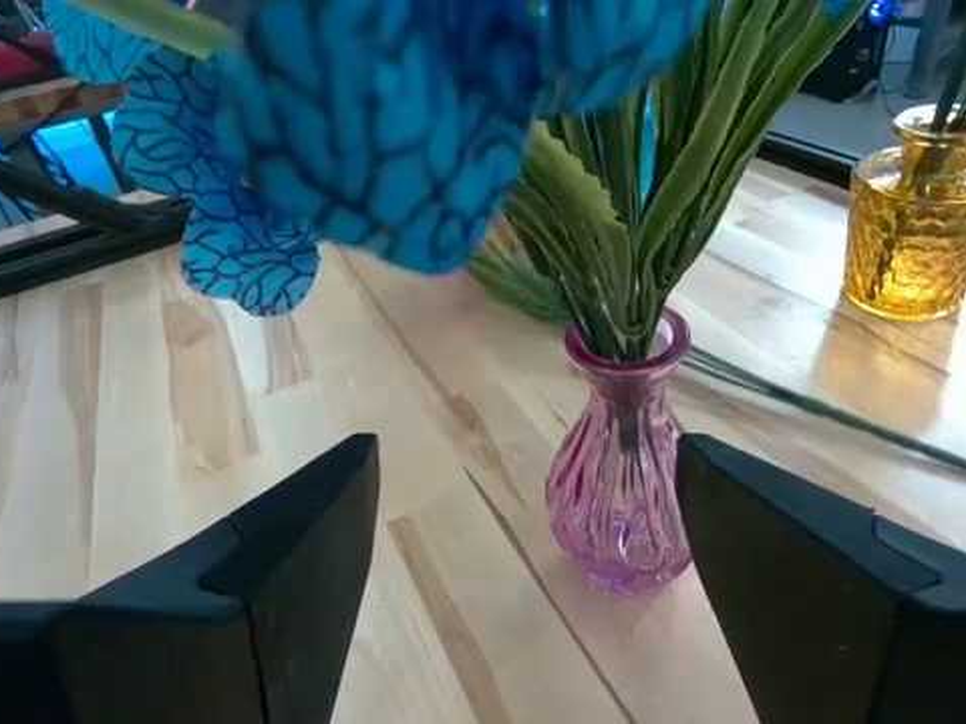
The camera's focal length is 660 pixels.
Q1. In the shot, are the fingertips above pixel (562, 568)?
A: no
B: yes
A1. B

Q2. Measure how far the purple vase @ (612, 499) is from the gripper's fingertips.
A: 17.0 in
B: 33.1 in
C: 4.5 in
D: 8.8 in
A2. C

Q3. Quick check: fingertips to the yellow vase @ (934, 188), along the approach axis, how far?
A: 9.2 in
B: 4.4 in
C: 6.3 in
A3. A

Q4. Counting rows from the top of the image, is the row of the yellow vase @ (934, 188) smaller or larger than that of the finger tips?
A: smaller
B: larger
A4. A

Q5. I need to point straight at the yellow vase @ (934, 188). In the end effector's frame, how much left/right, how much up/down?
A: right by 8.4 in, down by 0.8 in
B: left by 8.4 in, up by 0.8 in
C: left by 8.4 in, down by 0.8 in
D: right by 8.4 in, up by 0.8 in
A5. D

